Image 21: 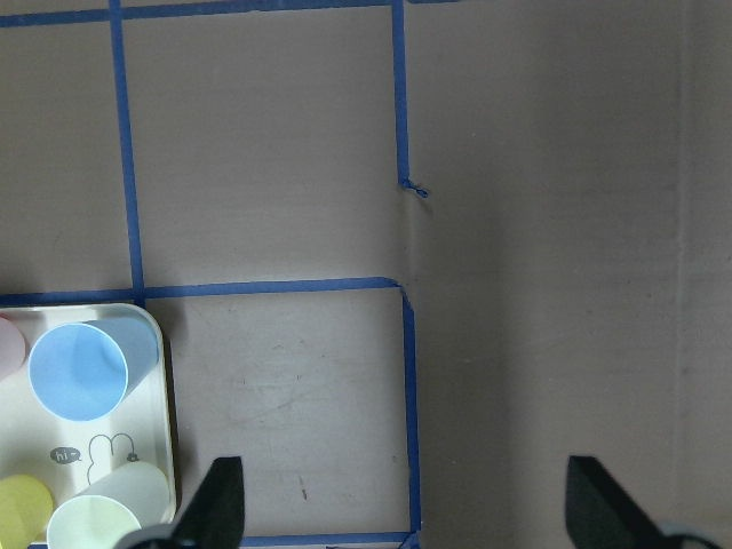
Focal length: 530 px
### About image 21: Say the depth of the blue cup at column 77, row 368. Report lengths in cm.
~44.4 cm

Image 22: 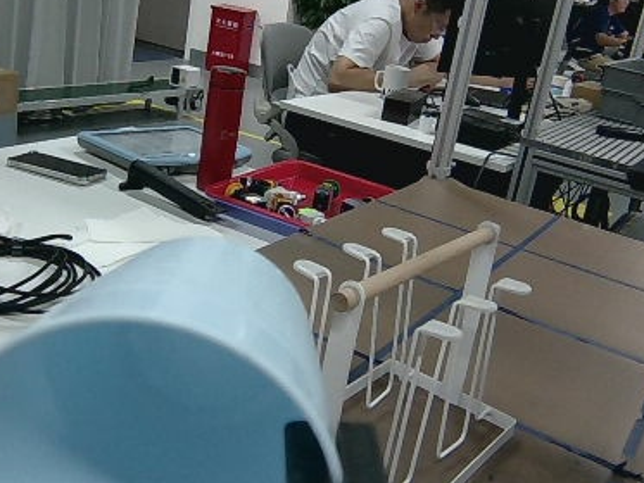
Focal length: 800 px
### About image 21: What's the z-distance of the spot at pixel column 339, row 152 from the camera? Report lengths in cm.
~45.8 cm

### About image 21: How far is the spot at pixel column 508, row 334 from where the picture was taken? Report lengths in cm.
~47.2 cm

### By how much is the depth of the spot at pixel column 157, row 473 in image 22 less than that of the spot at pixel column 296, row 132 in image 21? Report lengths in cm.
25.7 cm

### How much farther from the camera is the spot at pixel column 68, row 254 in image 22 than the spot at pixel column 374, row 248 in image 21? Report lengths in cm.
59.3 cm

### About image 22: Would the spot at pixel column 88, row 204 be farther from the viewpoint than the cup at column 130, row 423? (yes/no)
Yes

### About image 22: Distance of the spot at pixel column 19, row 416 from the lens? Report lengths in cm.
~17.6 cm

